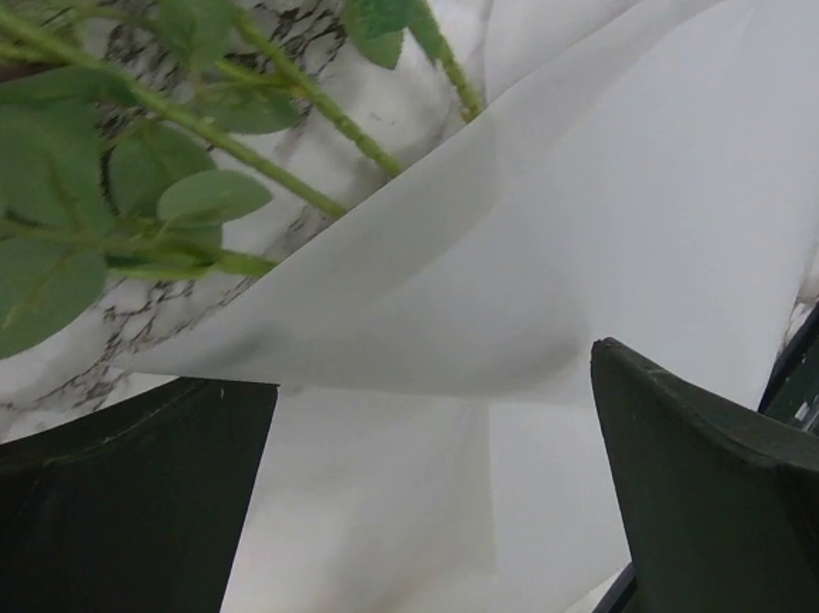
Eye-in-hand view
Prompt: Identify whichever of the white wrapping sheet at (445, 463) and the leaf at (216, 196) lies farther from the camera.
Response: the white wrapping sheet

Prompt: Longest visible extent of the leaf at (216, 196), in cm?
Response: 3.1 centimeters

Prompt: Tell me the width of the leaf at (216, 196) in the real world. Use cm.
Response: 1.5 centimeters

